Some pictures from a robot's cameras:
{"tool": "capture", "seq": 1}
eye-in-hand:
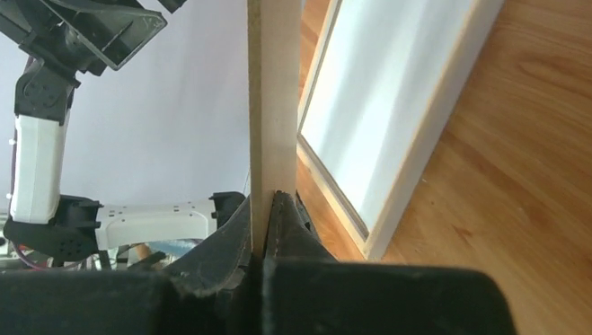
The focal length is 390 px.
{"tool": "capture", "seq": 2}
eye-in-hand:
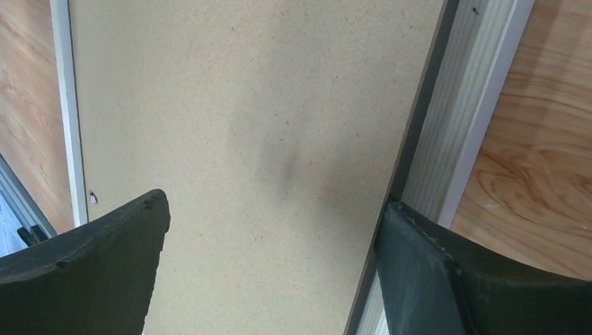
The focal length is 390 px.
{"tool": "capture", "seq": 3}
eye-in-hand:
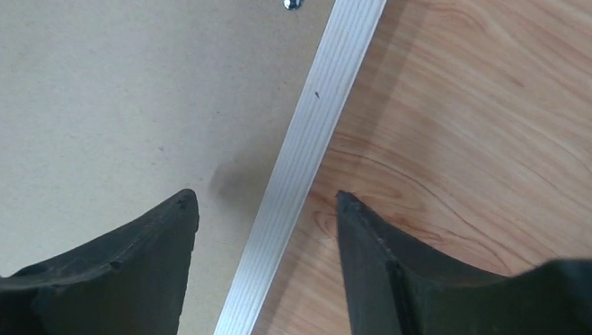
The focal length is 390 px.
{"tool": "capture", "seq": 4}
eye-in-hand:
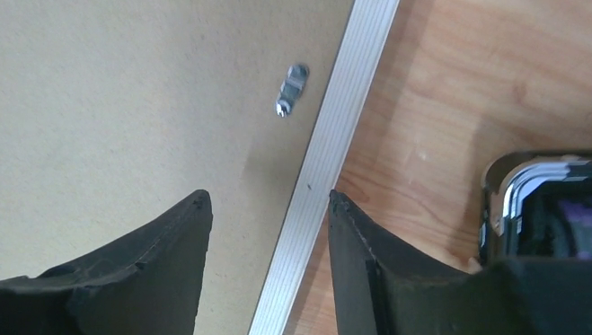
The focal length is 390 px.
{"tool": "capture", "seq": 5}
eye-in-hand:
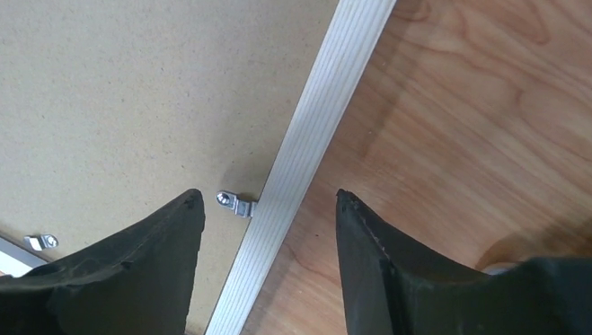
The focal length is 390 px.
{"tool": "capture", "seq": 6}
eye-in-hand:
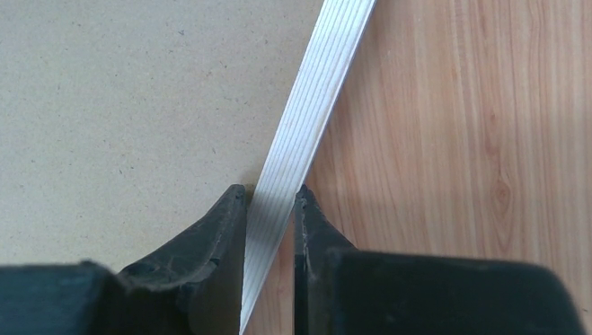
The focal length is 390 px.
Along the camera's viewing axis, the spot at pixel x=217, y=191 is 15.8 centimetres out.
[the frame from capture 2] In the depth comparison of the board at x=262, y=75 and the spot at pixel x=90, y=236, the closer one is the spot at pixel x=90, y=236.
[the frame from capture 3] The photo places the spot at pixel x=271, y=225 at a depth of 16.9 centimetres.
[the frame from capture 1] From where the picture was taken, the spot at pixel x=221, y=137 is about 96.3 centimetres away.
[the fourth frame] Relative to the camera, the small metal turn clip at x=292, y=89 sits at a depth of 16.4 centimetres.
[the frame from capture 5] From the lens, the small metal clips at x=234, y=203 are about 16.7 centimetres away.
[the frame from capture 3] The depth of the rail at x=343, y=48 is 14.4 centimetres.
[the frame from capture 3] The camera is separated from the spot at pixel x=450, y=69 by 14.2 centimetres.
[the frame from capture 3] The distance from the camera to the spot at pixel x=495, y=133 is 14.6 centimetres.
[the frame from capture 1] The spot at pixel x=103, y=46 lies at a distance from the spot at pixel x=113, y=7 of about 4.1 centimetres.
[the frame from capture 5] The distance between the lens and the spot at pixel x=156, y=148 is 16.4 centimetres.
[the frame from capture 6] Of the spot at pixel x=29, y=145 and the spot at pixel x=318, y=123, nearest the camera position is the spot at pixel x=318, y=123.
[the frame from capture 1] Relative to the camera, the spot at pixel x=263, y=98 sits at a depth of 9.8 centimetres.
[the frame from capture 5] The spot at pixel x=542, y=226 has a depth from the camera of 14.8 centimetres.
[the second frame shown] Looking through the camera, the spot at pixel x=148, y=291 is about 12.6 centimetres away.
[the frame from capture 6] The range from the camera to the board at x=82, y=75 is 15.7 centimetres.
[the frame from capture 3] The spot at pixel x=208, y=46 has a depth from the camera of 15.3 centimetres.
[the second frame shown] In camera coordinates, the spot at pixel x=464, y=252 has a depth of 8.7 centimetres.
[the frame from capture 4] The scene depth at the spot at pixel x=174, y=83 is 16.8 centimetres.
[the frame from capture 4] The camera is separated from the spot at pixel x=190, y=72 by 16.5 centimetres.
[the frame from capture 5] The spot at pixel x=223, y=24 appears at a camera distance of 13.8 centimetres.
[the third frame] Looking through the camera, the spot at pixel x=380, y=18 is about 14.1 centimetres away.
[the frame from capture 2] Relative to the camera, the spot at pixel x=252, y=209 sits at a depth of 18.3 centimetres.
